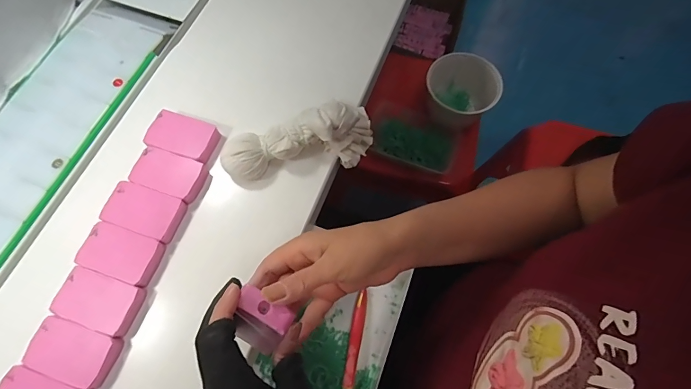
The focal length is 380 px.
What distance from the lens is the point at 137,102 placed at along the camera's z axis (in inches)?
17.38

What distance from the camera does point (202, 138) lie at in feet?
1.354

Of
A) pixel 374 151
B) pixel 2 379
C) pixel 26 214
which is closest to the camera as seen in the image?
pixel 2 379

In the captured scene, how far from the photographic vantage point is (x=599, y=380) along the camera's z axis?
7.38 inches

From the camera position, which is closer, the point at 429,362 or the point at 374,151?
the point at 429,362

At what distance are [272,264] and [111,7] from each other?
1.457 ft

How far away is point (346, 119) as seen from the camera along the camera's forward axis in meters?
0.391

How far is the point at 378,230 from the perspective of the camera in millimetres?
301

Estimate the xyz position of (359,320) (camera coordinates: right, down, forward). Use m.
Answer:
(0.017, 0.151, 0.452)

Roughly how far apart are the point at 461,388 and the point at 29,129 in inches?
20.73

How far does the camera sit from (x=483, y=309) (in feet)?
1.164

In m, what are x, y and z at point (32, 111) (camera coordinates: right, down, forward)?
(-0.360, -0.096, 0.433)

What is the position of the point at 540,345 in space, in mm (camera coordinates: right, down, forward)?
(112, 87, 217)

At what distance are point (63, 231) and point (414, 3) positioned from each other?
1.358 m

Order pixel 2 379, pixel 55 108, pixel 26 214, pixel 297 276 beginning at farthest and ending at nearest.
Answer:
pixel 55 108 → pixel 26 214 → pixel 2 379 → pixel 297 276

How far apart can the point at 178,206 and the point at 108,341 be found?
13.5cm

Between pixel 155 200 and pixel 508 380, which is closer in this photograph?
pixel 508 380

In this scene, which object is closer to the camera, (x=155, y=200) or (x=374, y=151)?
(x=155, y=200)

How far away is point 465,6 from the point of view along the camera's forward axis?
1373 millimetres

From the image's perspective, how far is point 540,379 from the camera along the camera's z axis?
0.673 feet

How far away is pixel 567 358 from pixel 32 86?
590mm

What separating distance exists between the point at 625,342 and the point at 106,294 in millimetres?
397

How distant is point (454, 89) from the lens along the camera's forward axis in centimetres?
76.7
